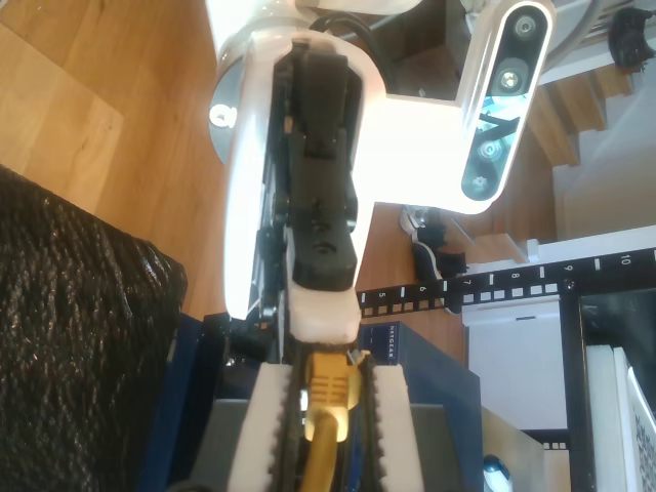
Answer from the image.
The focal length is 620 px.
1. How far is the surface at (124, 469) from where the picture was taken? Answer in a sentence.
From the viewpoint of this photo, the surface at (124, 469) is 58.1 cm away.
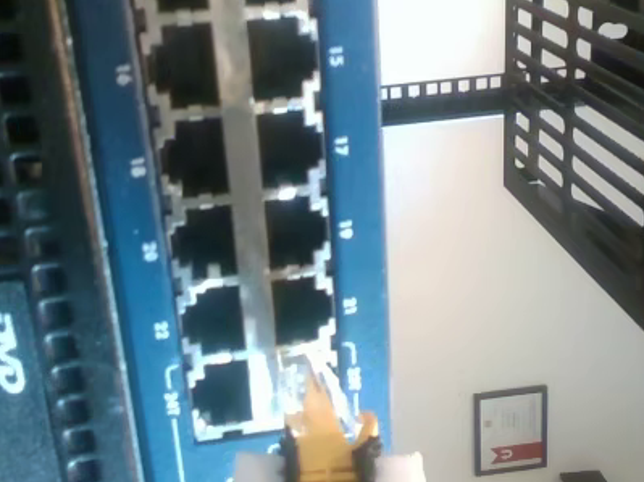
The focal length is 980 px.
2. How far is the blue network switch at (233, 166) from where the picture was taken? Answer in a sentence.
From the viewpoint of this photo, the blue network switch at (233, 166) is 15.2 cm away.
